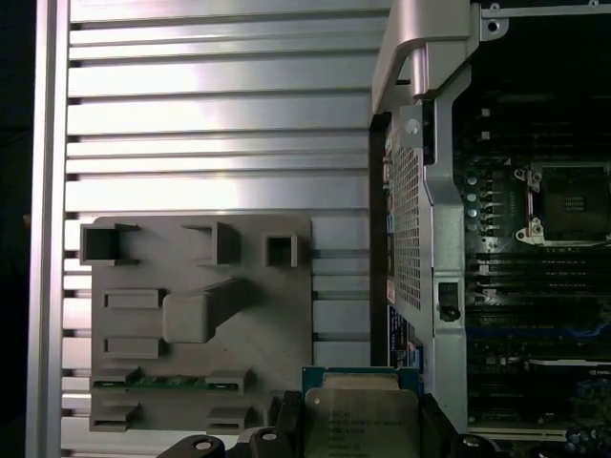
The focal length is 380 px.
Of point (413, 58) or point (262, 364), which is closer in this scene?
point (413, 58)

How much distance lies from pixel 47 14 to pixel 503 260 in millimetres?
516

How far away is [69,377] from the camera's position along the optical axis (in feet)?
1.235

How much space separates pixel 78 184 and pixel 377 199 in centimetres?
30.1

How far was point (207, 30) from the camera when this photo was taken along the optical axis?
0.379m

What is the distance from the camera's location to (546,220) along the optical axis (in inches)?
13.03

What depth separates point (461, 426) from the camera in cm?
18.7

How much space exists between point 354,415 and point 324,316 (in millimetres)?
234

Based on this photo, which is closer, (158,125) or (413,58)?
(413,58)

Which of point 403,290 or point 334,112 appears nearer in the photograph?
point 403,290

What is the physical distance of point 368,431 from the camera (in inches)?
4.99

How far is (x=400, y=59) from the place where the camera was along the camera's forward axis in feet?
0.719

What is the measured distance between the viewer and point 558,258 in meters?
0.330

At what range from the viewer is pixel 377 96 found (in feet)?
0.936

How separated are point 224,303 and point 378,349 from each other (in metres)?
0.148

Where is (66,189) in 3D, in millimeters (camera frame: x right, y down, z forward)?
(-247, -46, 385)

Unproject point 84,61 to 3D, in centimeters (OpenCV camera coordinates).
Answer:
(-23.1, -17.9, 38.9)

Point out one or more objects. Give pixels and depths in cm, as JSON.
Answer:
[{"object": "cpu", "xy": [363, 420], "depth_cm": 12.7}, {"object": "green memory strip", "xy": [148, 383], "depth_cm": 34.6}]
